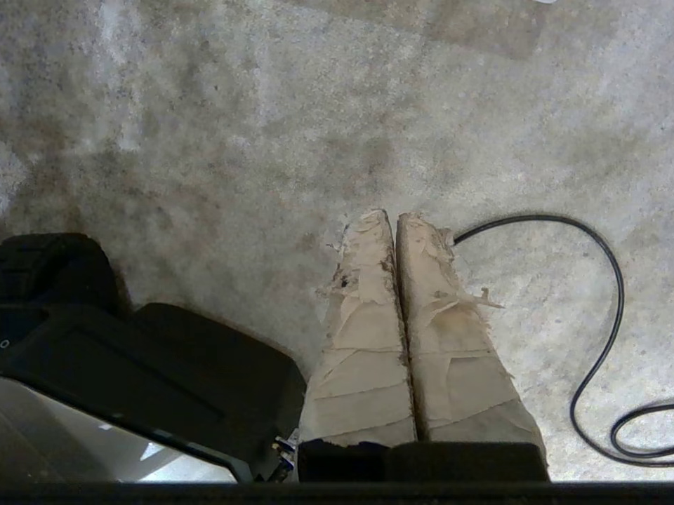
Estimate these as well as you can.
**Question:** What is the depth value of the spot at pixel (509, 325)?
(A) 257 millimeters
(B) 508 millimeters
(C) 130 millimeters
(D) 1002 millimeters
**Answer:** (B) 508 millimeters

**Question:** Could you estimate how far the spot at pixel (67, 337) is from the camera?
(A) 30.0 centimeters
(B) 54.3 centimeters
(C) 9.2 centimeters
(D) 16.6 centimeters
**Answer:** (A) 30.0 centimeters

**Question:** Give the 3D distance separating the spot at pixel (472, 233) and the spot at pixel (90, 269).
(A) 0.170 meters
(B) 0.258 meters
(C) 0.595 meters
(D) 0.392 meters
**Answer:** (D) 0.392 meters

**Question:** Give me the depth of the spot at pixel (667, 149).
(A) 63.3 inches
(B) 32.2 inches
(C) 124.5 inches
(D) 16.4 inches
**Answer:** (D) 16.4 inches

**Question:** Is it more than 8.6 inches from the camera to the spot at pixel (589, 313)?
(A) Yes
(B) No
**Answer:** (A) Yes

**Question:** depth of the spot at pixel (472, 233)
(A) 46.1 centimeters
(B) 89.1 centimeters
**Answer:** (A) 46.1 centimeters

